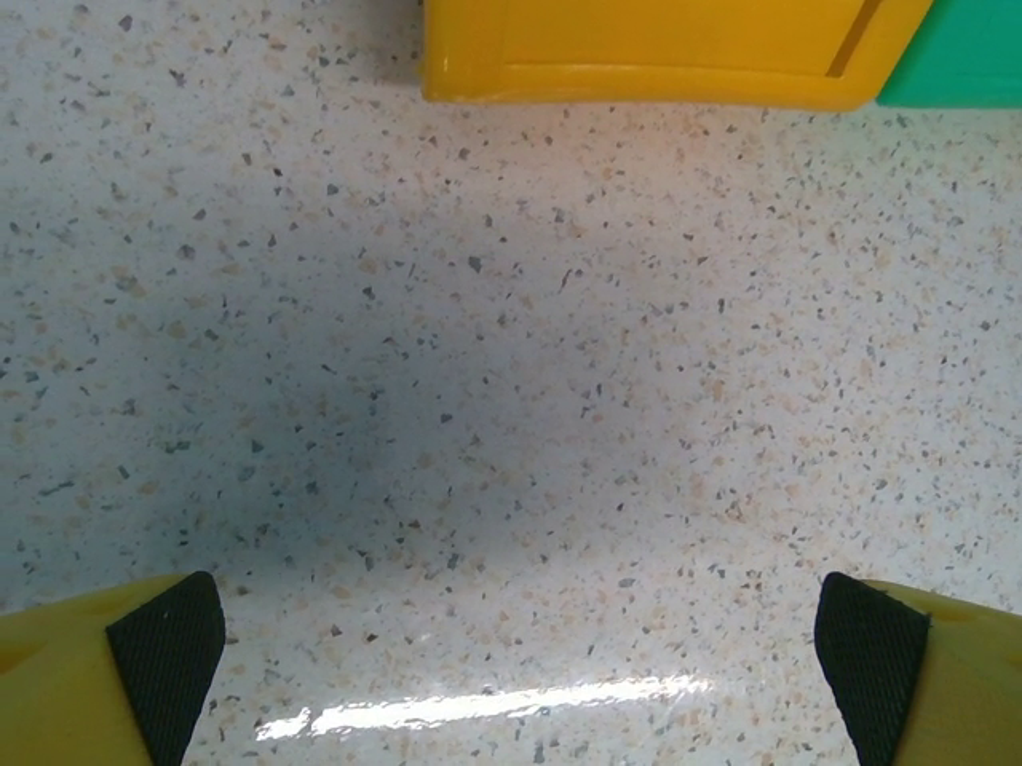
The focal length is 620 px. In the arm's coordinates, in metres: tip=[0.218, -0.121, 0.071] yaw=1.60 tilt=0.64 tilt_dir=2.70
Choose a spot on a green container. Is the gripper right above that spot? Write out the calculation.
Green container: at (963, 56)
Spot straight below the gripper: (440, 544)
Offset right in the picture ≈ 0.125 m
Offset up in the picture ≈ 0.122 m
Picture right, in the arm's axes = (cos(yaw), sin(yaw)) = (cos(1.60), sin(1.60)) = (-0.029, 1.000)
Picture up, in the arm's axes = (-sin(yaw), cos(yaw)) = (-1.000, -0.029)
Move = offset right × picture right + offset up × picture up = 0.125 × (-0.029, 1.000) + 0.122 × (-1.000, -0.029) = (-0.126, 0.121) m
Goal = tip + move = (0.218, -0.121) + (-0.126, 0.121) = (0.092, 0.000) m
Distance to move = √((-0.126)² + 0.121²) = 0.175 m
Lined up (within 0.02 m)? 0.175 ≥ 0.02, so no
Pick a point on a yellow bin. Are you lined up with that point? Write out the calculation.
Yellow bin: at (810, 55)
Spot straight below the gripper: (440, 544)
Offset right in the picture ≈ 0.081 m
Offset up in the picture ≈ 0.118 m
Picture right, in the arm's axes = (cos(yaw), sin(yaw)) = (cos(1.60), sin(1.60)) = (-0.029, 1.000)
Picture up, in the arm's axes = (-sin(yaw), cos(yaw)) = (-1.000, -0.029)
Move = offset right × picture right + offset up × picture up = 0.081 × (-0.029, 1.000) + 0.118 × (-1.000, -0.029) = (-0.120, 0.078) m
Goal = tip + move = (0.218, -0.121) + (-0.120, 0.078) = (0.098, -0.043) m
Distance to move = √((-0.120)² + 0.078²) = 0.143 m
Lined up (within 0.02 m)? 0.143 ≥ 0.02, so no
